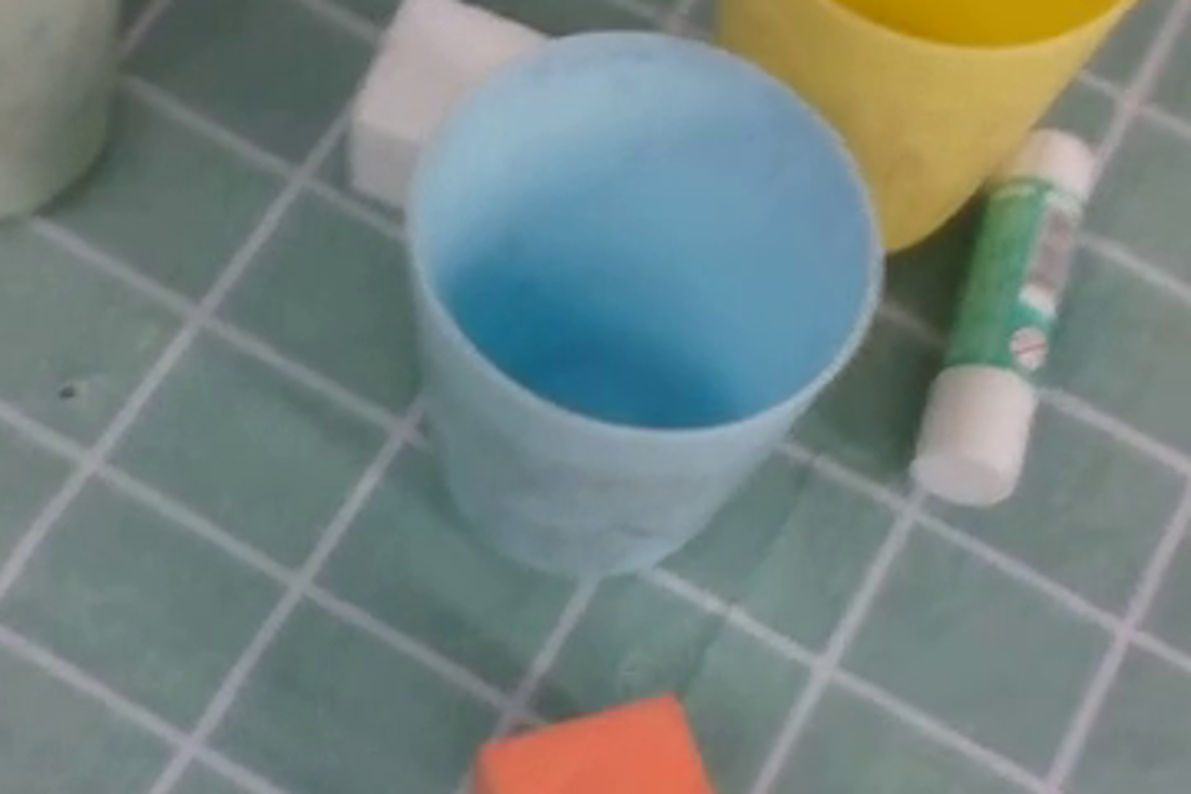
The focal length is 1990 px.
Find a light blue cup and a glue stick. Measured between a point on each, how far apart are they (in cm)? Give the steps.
Light blue cup: at (643, 226), depth ≈ 38.2 cm
Glue stick: at (980, 415), depth ≈ 40.3 cm
Offset across the image ≈ 7.8 cm
Depth offset = 40.3 − 38.2 = 2.1 cm
Straight-line distance = √(offset across the image² + depth offset²) = √(7.8² + 2.1²) = 8.1 cm
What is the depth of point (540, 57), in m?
0.342
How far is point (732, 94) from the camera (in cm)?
35.0
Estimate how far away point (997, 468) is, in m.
0.402
